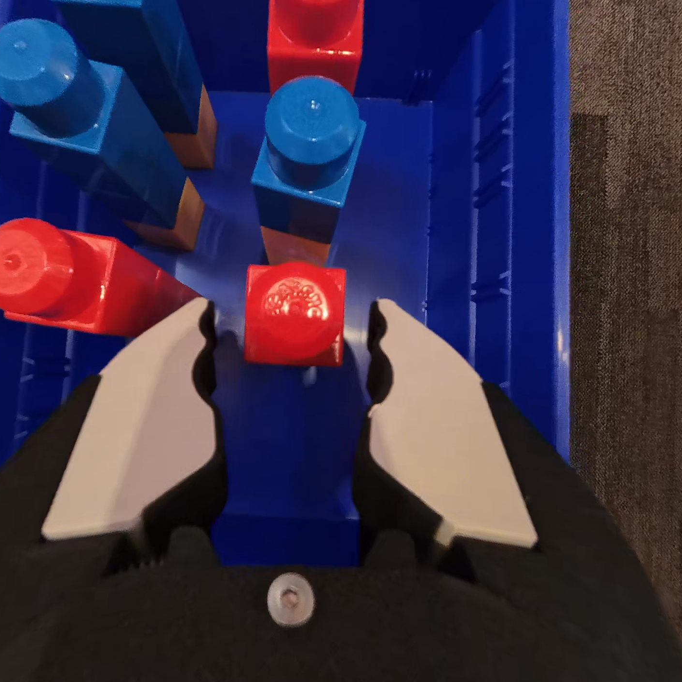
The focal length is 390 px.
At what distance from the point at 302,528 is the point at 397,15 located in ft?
0.90

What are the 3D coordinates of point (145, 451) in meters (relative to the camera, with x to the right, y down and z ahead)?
(-0.037, 0.021, 0.069)

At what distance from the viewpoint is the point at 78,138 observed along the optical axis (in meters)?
0.12

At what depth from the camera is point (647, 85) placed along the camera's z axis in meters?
1.11

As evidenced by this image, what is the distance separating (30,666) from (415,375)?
81mm

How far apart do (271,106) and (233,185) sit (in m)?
0.14

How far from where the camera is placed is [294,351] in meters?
0.10

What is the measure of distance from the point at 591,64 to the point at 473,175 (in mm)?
1249

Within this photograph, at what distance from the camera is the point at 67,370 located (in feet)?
0.56

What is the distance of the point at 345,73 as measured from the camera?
0.14 m

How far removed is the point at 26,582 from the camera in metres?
0.05

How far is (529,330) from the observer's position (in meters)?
0.16

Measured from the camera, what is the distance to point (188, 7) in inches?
7.18

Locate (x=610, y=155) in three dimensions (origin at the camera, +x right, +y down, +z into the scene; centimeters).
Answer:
(68.2, -48.2, 109.5)

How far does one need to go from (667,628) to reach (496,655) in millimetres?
26

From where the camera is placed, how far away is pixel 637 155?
1.10m

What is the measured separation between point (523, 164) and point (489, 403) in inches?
4.84

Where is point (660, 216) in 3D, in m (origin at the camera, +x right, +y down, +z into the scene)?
(0.802, -0.322, 1.105)
